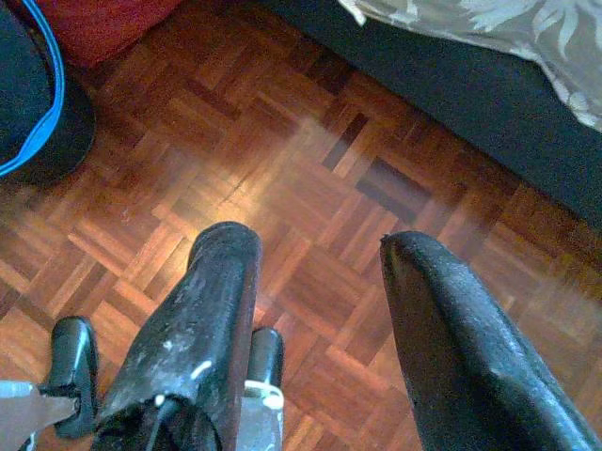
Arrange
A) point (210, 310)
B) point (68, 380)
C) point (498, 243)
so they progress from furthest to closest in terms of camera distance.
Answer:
1. point (498, 243)
2. point (68, 380)
3. point (210, 310)

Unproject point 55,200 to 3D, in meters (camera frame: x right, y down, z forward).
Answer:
(-0.440, -0.042, 0.678)

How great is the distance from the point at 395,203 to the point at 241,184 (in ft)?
0.947

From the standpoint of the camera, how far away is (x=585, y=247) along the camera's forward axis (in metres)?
0.707

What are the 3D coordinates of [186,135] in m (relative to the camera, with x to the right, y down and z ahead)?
(-0.210, -0.164, 0.704)

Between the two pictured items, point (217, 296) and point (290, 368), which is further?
point (290, 368)

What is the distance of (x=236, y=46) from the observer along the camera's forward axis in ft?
2.383

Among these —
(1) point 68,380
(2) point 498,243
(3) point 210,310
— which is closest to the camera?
(3) point 210,310

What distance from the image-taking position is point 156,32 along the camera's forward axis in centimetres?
72.5

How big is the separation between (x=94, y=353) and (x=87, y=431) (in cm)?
11.7

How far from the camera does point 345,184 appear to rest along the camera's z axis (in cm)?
70.5

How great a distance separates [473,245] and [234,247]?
71.6 cm

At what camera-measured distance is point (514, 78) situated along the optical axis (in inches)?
18.56

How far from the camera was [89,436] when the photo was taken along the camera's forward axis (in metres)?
0.598

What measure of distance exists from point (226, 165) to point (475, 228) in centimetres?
48.1

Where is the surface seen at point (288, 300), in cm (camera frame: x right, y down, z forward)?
(-2.0, 13.7, 67.8)

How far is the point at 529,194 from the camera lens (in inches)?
28.14

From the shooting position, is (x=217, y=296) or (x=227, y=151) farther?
(x=227, y=151)

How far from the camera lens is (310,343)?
671 millimetres

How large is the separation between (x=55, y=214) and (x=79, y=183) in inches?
2.71

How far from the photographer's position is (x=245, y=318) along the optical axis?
2.72 inches

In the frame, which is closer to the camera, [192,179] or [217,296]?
[217,296]

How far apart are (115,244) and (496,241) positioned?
70.0 cm
